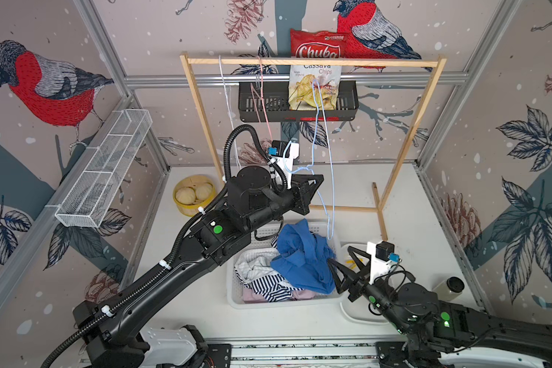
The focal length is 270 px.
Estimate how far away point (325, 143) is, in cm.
123.7
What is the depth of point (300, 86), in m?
0.899
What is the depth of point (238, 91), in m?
0.905
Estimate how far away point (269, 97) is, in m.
0.972
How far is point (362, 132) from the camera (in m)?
1.201
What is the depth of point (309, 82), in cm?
88.3
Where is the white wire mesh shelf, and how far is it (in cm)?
(122, 143), 87.4 cm
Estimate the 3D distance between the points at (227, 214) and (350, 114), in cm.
63.3
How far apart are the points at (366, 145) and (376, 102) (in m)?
0.233
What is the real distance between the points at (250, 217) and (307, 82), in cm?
57.9
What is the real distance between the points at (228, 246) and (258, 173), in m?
0.131
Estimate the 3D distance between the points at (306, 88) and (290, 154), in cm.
46.1
